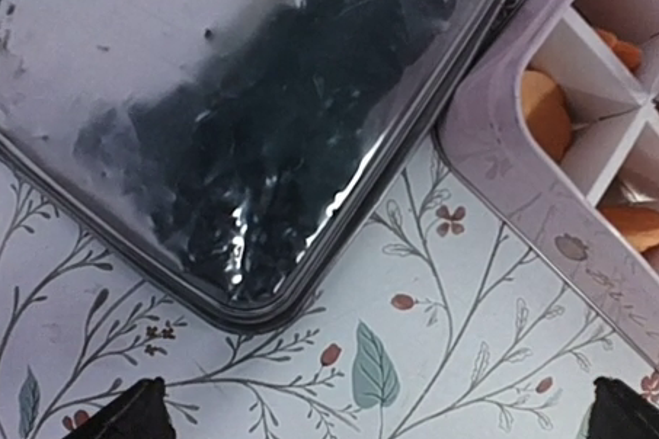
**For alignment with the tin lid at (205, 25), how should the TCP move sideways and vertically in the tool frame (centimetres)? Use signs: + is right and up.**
[-5.8, +6.2]

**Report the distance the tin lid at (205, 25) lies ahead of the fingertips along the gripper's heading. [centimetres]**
9.7

